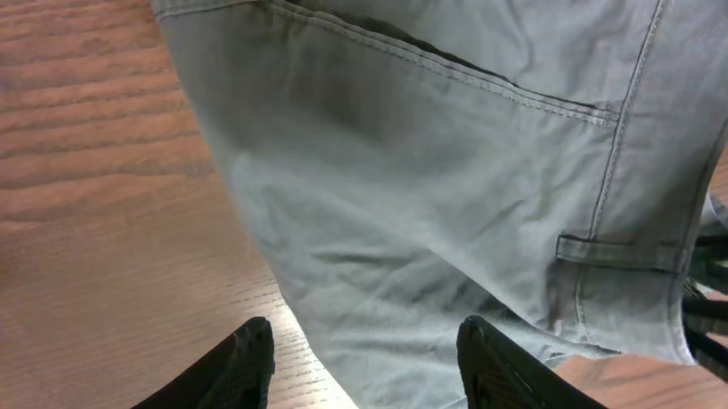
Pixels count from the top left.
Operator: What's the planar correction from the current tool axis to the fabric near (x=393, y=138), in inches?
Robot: right by 0.5 inches and up by 0.9 inches
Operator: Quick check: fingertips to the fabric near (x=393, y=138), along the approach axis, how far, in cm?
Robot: 10.3 centimeters
